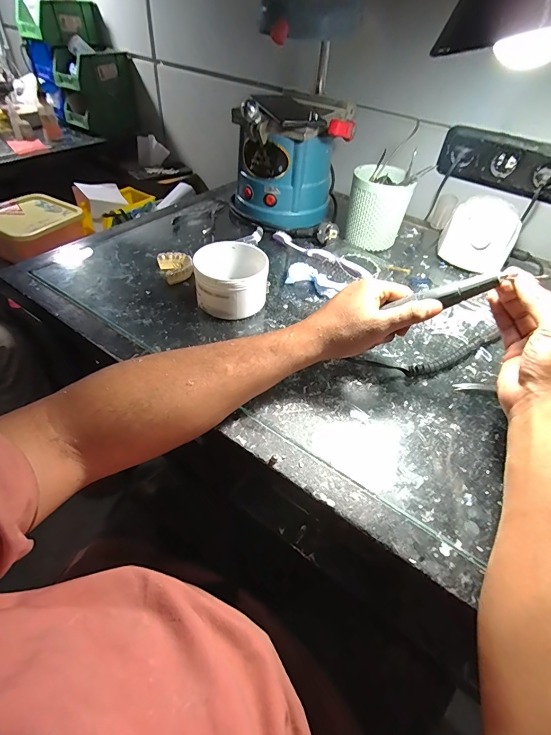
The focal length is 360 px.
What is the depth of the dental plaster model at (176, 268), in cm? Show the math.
Opposite edges: (157, 265), (192, 265)
Actual span ≈ 5.1 cm
Span in pixels = 192 - 157 = 35 px
Distance = focal length · actual span / span in pixels = 360 · 5.1 / 35 = 52.5 cm
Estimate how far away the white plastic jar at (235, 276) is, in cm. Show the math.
Opposite edges: (230, 241), (230, 320)
Actual span ≈ 10.5 cm
Span in pixels = 320 - 241 = 79 px
Distance = focal length · actual span / span in pixels = 360 · 10.5 / 79 = 47.8 cm
